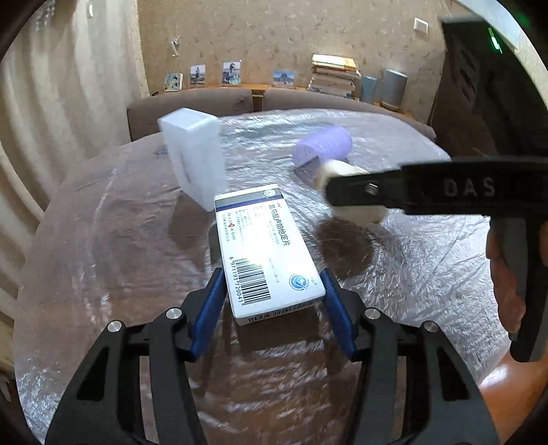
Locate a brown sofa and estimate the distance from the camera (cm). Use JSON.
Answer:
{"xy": [192, 103], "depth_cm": 96.9}

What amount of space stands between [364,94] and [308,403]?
1.23 meters

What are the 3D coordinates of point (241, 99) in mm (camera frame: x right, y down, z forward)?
(-151, -640, 923)

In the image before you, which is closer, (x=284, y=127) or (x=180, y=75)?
(x=284, y=127)

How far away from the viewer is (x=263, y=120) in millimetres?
277

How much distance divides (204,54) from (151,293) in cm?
143.6

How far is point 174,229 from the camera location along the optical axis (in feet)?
0.49

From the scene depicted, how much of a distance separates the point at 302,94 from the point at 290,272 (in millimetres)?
1012

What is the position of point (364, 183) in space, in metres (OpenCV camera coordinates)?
(0.047, -0.022, 0.100)

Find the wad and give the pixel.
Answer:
(343, 169)

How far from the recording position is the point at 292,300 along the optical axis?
3.85 inches

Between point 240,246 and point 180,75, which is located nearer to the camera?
point 240,246

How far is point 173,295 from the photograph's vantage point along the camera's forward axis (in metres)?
0.12

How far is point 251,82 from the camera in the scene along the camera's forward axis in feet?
3.46

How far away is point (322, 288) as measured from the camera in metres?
0.10

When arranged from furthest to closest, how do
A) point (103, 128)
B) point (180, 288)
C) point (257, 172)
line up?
point (103, 128) → point (257, 172) → point (180, 288)

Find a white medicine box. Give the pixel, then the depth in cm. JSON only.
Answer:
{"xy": [264, 246], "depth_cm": 11.5}

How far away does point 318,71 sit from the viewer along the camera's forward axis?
2.728 feet

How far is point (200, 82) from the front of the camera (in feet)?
3.46

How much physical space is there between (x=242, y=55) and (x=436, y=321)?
1388 mm
